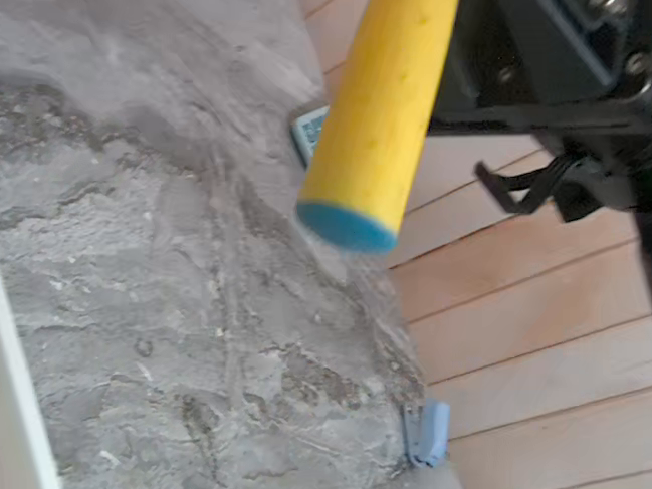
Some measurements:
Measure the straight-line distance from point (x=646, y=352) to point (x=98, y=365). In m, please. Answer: approximately 0.569 m
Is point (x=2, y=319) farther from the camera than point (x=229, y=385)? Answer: no
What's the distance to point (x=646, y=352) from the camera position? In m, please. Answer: approximately 0.701 m
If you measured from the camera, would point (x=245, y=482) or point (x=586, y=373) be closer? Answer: point (x=245, y=482)
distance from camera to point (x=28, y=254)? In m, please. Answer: approximately 0.324 m
